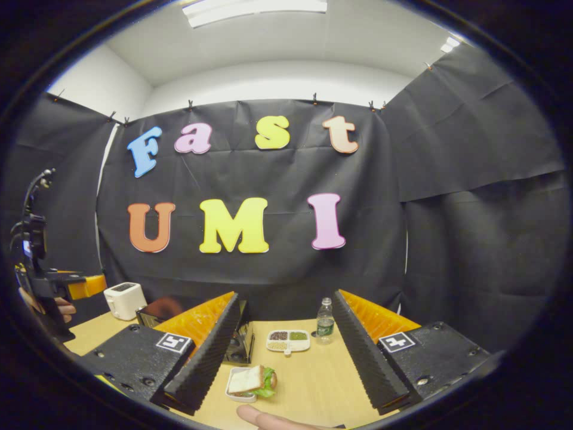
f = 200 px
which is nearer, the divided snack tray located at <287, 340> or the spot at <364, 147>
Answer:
The divided snack tray located at <287, 340>
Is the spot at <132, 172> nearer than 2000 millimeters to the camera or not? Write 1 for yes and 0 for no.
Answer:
1
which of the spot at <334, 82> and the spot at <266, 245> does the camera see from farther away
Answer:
The spot at <334, 82>
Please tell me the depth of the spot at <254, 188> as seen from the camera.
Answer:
943 millimeters
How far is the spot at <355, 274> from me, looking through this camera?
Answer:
900 millimeters
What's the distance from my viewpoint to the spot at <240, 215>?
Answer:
926 millimeters
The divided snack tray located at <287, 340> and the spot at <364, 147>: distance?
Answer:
1105 millimeters
